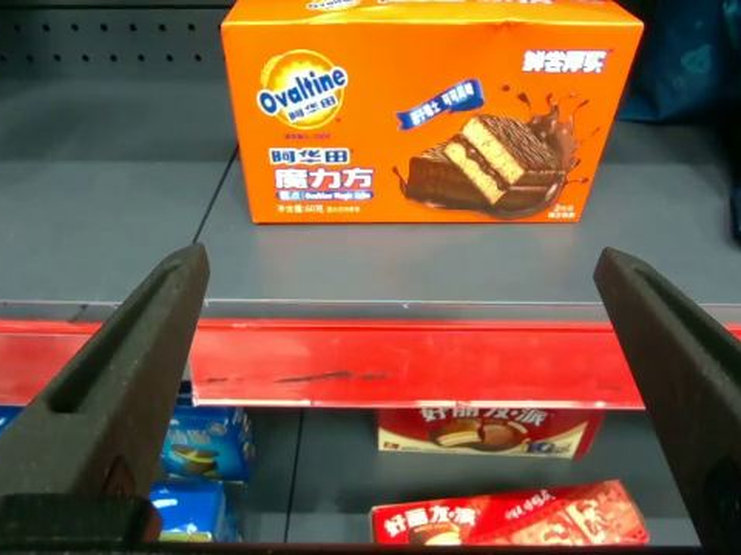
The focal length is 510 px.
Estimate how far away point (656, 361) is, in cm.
9.8
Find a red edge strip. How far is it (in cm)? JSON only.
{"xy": [388, 363], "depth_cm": 23.1}
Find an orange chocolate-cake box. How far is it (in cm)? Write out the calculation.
Pixel: (428, 114)
Edge pixels: (235, 111), (613, 111)
Size in the image = 613 − 235 = 378 px
Actual size ≈ 18.4 cm
Depth = focal length × actual size / size in the image = 510 × 18.4 / 378 = 24.8 cm
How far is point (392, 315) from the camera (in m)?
0.23
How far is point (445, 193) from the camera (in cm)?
26.7
